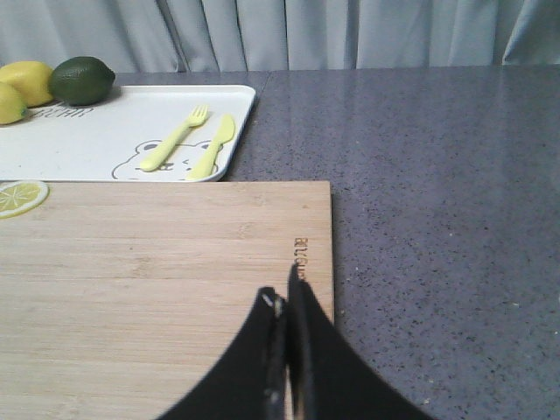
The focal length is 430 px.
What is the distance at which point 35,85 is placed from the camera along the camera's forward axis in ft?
2.020

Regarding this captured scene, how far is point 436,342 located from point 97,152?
417 millimetres

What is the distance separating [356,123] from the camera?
1.795 feet

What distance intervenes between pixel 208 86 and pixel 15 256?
384 millimetres

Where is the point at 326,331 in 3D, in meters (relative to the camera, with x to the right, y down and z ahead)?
(0.010, 0.027, 0.088)

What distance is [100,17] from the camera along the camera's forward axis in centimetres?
72.2

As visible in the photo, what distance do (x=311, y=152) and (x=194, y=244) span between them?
20.3 cm

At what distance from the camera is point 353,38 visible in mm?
699

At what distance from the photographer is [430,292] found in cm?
31.1

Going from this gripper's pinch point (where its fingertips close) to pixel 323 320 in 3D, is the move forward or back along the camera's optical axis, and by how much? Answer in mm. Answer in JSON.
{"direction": "back", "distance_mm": 25}

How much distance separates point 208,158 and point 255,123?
0.371 ft

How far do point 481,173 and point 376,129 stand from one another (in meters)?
0.140

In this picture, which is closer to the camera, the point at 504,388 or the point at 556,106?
the point at 504,388

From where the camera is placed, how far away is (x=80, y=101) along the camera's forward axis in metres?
0.617

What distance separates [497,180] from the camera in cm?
42.4

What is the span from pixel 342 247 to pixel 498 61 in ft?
1.690

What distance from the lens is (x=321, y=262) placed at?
318 millimetres

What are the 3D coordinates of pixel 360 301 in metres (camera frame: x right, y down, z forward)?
(0.060, 0.072, 0.307)

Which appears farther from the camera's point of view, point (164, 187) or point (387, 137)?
point (387, 137)

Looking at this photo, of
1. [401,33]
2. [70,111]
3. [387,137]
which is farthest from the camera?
[401,33]

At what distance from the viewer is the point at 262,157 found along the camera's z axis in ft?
1.600

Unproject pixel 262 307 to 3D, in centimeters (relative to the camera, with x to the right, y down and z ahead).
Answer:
(-0.3, 2.5, 9.8)

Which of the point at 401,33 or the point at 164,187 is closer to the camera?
the point at 164,187

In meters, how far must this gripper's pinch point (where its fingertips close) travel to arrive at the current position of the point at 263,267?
0.202

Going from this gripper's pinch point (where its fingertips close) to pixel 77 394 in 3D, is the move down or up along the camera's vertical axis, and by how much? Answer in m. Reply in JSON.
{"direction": "down", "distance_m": 0.077}

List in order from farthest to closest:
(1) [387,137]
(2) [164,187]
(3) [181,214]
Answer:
1. (1) [387,137]
2. (2) [164,187]
3. (3) [181,214]

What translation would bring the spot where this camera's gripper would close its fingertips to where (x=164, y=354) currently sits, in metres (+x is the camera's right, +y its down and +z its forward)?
(-0.071, 0.062, 0.145)
